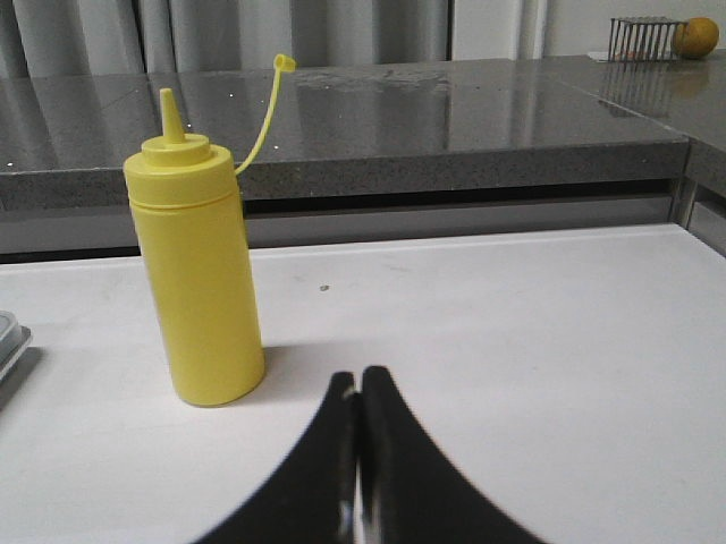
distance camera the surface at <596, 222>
23.9 inches or so.
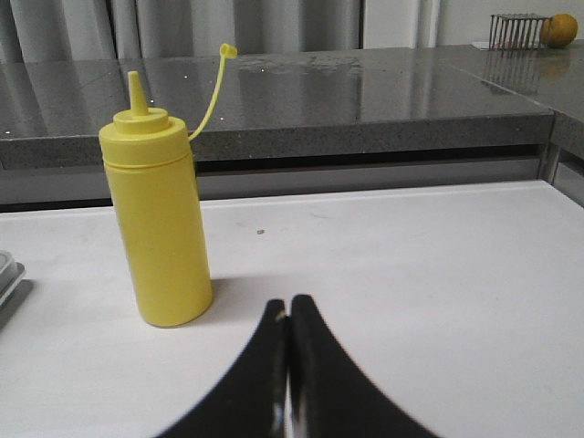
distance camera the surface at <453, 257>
17.9 inches or so.
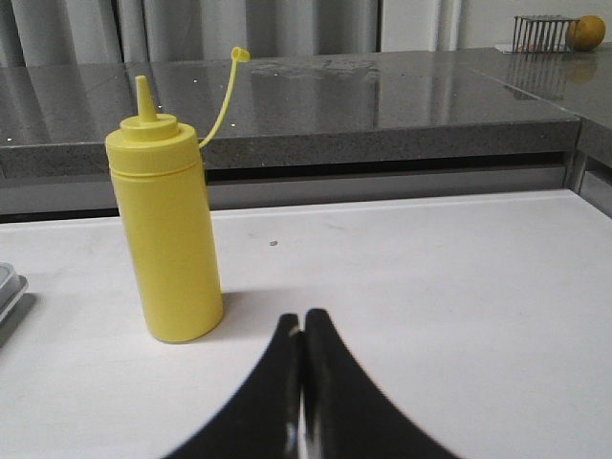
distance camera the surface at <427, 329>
15.1 inches or so.
